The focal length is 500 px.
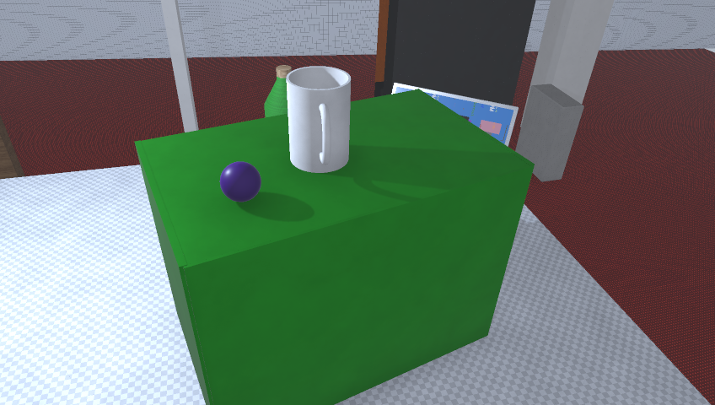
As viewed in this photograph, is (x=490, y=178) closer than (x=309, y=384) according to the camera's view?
Yes

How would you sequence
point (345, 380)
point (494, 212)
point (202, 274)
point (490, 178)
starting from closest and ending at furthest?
point (202, 274)
point (490, 178)
point (494, 212)
point (345, 380)

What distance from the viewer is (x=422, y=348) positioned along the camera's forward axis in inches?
30.82

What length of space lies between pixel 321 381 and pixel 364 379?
8.0 centimetres

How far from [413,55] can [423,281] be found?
197.4 cm

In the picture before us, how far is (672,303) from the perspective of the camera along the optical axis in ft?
7.081

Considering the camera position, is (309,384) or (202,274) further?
(309,384)

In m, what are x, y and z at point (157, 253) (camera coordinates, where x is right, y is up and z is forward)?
(-0.400, -0.102, 1.009)

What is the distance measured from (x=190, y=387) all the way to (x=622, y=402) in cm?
65.6

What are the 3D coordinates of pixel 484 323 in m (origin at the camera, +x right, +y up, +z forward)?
(0.210, -0.200, 0.836)

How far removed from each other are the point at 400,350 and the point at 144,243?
58.8 centimetres

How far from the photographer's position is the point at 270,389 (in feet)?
2.144

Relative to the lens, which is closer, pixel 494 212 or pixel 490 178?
pixel 490 178

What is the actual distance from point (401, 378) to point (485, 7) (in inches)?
83.20

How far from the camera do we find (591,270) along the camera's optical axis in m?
2.312

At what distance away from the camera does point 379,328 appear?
0.699 metres

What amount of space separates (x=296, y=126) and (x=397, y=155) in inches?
5.83

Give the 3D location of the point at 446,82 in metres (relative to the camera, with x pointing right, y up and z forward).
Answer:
(0.459, 0.621, 2.607)

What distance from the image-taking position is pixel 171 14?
7.946ft

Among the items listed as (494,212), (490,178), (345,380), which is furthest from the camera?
(345,380)

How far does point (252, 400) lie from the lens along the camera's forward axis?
2.126 ft

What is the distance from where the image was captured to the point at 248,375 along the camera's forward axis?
2.029 ft

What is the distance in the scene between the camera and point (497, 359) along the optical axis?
2.709 feet
